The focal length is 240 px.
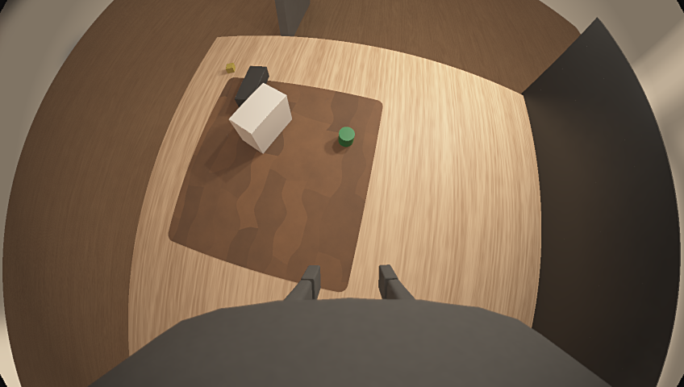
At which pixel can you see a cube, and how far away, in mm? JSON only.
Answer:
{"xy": [230, 68], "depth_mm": 493}

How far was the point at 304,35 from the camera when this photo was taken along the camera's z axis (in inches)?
58.57

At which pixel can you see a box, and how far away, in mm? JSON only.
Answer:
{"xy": [262, 117], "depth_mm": 386}

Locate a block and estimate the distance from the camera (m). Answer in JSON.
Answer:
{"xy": [252, 83], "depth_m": 0.460}

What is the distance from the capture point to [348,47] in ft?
1.799

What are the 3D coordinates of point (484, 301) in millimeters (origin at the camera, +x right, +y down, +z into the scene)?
(301, 229, 411)

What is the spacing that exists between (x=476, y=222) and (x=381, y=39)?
1616 mm

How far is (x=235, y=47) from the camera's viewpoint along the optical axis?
1.756 ft

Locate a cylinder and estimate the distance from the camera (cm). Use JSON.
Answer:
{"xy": [346, 136], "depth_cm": 44.8}

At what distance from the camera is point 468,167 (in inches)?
18.99

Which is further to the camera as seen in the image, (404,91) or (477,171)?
(404,91)

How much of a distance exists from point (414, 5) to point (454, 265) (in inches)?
92.04

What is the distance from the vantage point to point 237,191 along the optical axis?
0.438 metres

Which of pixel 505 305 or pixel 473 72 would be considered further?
pixel 473 72

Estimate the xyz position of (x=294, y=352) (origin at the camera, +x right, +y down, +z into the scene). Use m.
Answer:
(-0.003, 0.010, 0.013)

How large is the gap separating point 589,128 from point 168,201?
0.941 metres

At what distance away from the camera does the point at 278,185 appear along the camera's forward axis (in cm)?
44.6

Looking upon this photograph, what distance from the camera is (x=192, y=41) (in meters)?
1.459

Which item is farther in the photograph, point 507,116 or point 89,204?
point 89,204

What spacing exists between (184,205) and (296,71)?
1.296ft

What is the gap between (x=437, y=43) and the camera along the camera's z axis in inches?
61.46
